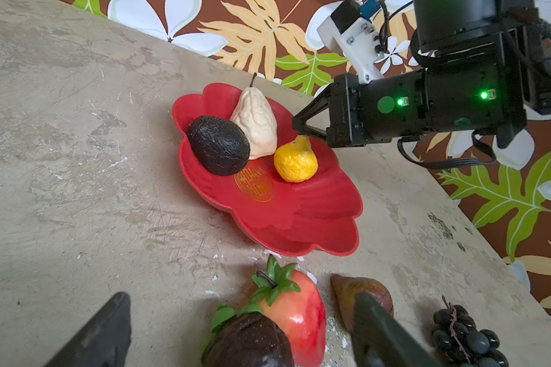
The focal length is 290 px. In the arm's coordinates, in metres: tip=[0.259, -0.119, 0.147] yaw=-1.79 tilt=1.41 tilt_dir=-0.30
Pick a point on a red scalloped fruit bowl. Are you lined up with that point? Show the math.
Red scalloped fruit bowl: at (296, 217)
Going straight down, the gripper lands: below the image
Error right in the image ~ 0.149 m
Error up in the image ~ 0.194 m
Image right, in the arm's axes = (cos(yaw), sin(yaw)) = (cos(-1.79), sin(-1.79)) = (-0.217, -0.976)
Image up, in the arm's axes = (-sin(yaw), cos(yaw)) = (0.976, -0.217)
Move = error right * image right + error up * image up = 0.149 * (-0.217, -0.976) + 0.194 * (0.976, -0.217) = (0.157, -0.188) m
New position = tip + move = (0.259, -0.119) + (0.157, -0.188) = (0.416, -0.307) m
Length of the move = sqrt(0.157**2 + (-0.188)**2) = 0.245 m
Lined up (within 0.02 m)? 0.245 >= 0.02, so no
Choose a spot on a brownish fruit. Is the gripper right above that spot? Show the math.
Brownish fruit: at (347, 286)
Going straight down, the gripper lands: below the image
Error right in the image ~ 0.177 m
Error up in the image ~ 0.105 m
Image right, in the arm's axes = (cos(yaw), sin(yaw)) = (cos(-1.79), sin(-1.79)) = (-0.217, -0.976)
Image up, in the arm's axes = (-sin(yaw), cos(yaw)) = (0.976, -0.217)
Move = error right * image right + error up * image up = 0.177 * (-0.217, -0.976) + 0.105 * (0.976, -0.217) = (0.064, -0.196) m
New position = tip + move = (0.259, -0.119) + (0.064, -0.196) = (0.323, -0.315) m
Length of the move = sqrt(0.064**2 + (-0.196)**2) = 0.206 m
Lined up (within 0.02 m)? 0.206 >= 0.02, so no
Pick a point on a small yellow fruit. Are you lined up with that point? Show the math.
Small yellow fruit: at (296, 162)
Going straight down, the gripper lands: below the image
Error right in the image ~ 0.134 m
Error up in the image ~ 0.246 m
Image right, in the arm's axes = (cos(yaw), sin(yaw)) = (cos(-1.79), sin(-1.79)) = (-0.217, -0.976)
Image up, in the arm's axes = (-sin(yaw), cos(yaw)) = (0.976, -0.217)
Move = error right * image right + error up * image up = 0.134 * (-0.217, -0.976) + 0.246 * (0.976, -0.217) = (0.211, -0.184) m
New position = tip + move = (0.259, -0.119) + (0.211, -0.184) = (0.470, -0.303) m
Length of the move = sqrt(0.211**2 + (-0.184)**2) = 0.280 m
Lined up (within 0.02 m)? 0.280 >= 0.02, so no
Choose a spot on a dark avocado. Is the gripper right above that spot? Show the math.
Dark avocado: at (219, 142)
Going straight down, the gripper lands: below the image
Error right in the image ~ 0.022 m
Error up in the image ~ 0.207 m
Image right, in the arm's axes = (cos(yaw), sin(yaw)) = (cos(-1.79), sin(-1.79)) = (-0.217, -0.976)
Image up, in the arm's axes = (-sin(yaw), cos(yaw)) = (0.976, -0.217)
Move = error right * image right + error up * image up = 0.022 * (-0.217, -0.976) + 0.207 * (0.976, -0.217) = (0.197, -0.066) m
New position = tip + move = (0.259, -0.119) + (0.197, -0.066) = (0.456, -0.185) m
Length of the move = sqrt(0.197**2 + (-0.066)**2) = 0.208 m
Lined up (within 0.02 m)? 0.208 >= 0.02, so no
